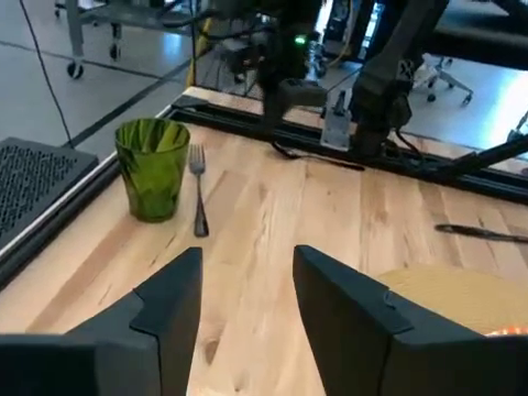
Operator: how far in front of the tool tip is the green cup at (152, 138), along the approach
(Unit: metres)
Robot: 0.373 metres
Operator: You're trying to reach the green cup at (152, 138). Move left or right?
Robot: Left
